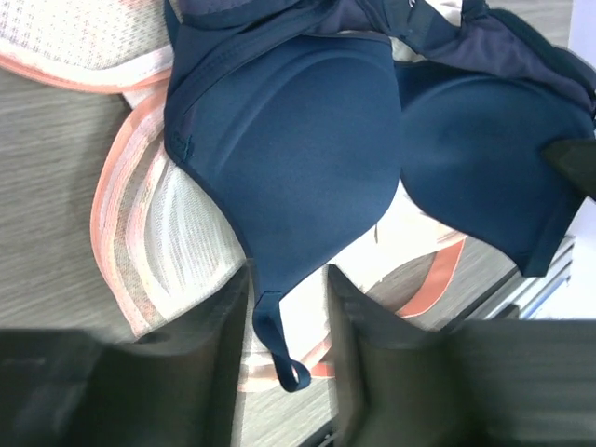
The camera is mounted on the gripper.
Between the spot at pixel (507, 118) and the spot at pixel (151, 108), which is further from where the shot was taken? The spot at pixel (507, 118)
For this image, determine the depth of the spot at pixel (237, 185). A rough figure will do. Approx. 0.17 m
How far away from the viewer does the spot at pixel (149, 65) sit? A rough figure will do. Approx. 0.16 m
Say the depth of the spot at pixel (98, 296). A rough figure will do. Approx. 0.16 m
what is distance of the spot at pixel (295, 151) to the camera
A rough figure will do. Approx. 0.17 m
How far away does the spot at pixel (109, 277) sit from the point where this was shot? A rough figure will do. Approx. 0.16 m
